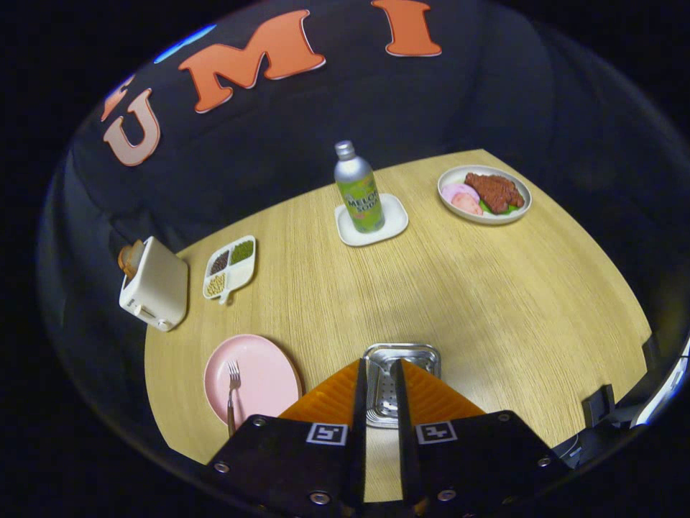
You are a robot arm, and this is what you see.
Work out how far the divided white dish seen at x=231, y=268 is from the pink plate seen at x=264, y=374. I need it in millimetres. No need to be exact. Answer: 294
Measure how much further back the small white square tray seen at x=393, y=216 is relative to the pink plate seen at x=264, y=374. I need it in millimetres. No need to be exact. Answer: 144
In this image, which is closer: the divided white dish seen at x=231, y=268 or the melon soda bottle seen at x=359, y=189? Answer: melon soda bottle
How much distance separates the camera from the wooden counter seen at x=487, y=302 in millimetres? No need to be exact. Answer: 288
